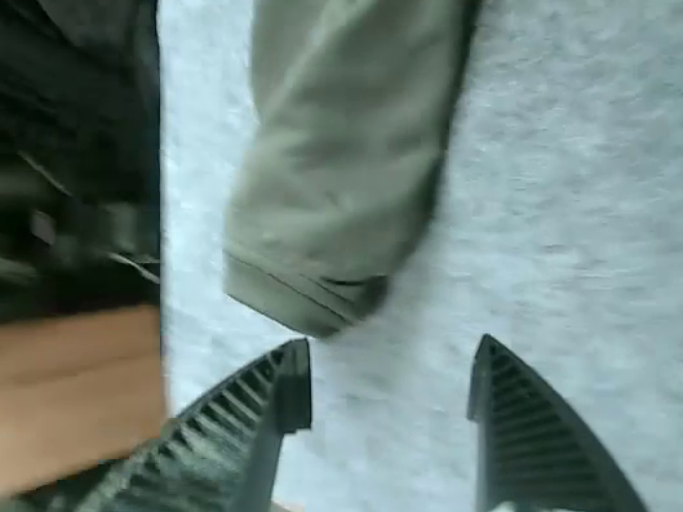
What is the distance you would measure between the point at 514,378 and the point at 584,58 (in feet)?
0.479

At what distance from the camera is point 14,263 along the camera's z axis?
145.6 cm

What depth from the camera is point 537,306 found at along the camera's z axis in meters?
0.227

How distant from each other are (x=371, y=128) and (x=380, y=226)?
0.135 feet

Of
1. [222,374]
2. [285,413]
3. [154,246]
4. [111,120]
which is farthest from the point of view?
[154,246]

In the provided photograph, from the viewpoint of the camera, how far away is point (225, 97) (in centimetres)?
34.4

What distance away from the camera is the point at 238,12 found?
331 mm

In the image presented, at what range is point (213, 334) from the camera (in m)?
0.377

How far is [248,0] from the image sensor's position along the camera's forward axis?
12.76 inches

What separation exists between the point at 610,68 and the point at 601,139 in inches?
0.96

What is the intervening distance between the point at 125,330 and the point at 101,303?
0.093 m

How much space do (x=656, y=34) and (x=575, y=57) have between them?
0.027 metres

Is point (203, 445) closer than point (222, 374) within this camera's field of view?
Yes

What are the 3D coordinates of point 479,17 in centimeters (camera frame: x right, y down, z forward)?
(5.5, -9.6, 23.4)

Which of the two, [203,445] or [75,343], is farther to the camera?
[75,343]

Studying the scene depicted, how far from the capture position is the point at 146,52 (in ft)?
1.660

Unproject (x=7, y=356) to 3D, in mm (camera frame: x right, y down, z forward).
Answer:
(-713, 215, 1252)

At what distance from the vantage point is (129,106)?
747 millimetres

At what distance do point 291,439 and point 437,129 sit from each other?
7.45 inches

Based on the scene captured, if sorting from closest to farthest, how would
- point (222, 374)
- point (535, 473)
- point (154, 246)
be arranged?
point (535, 473), point (222, 374), point (154, 246)

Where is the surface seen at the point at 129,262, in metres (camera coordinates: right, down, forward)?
(-0.604, 0.018, 1.669)

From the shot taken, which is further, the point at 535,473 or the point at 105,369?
the point at 105,369

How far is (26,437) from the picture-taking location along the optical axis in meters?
1.256
